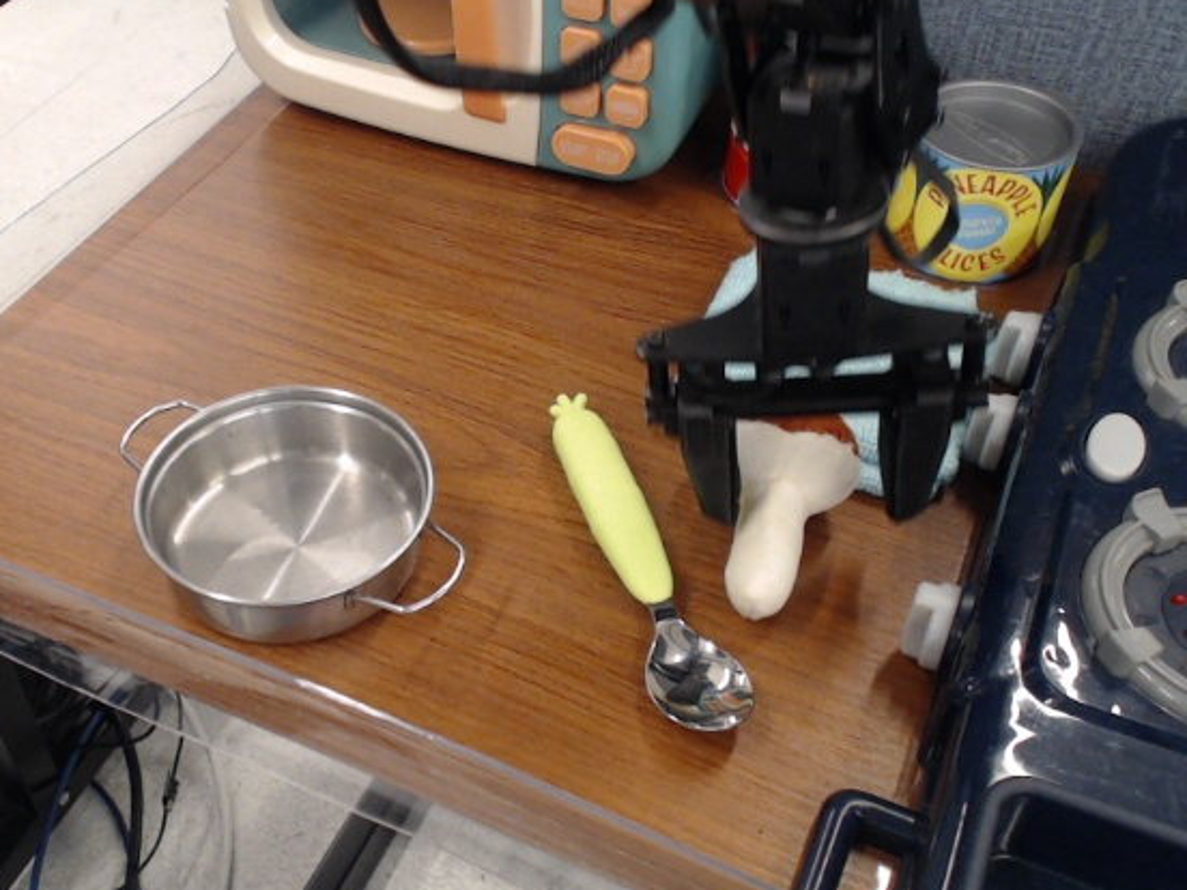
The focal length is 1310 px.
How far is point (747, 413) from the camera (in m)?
0.41
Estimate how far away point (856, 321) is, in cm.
37.5
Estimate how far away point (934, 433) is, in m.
0.39
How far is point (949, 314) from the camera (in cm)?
39.0
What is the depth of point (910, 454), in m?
0.40
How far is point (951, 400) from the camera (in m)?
0.39
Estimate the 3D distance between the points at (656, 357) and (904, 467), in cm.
8.5
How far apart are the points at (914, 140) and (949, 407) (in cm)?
8.2
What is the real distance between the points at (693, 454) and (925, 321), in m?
0.08
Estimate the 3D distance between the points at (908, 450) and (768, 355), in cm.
5.5
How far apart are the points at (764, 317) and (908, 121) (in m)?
0.07
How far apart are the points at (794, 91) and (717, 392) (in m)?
0.10
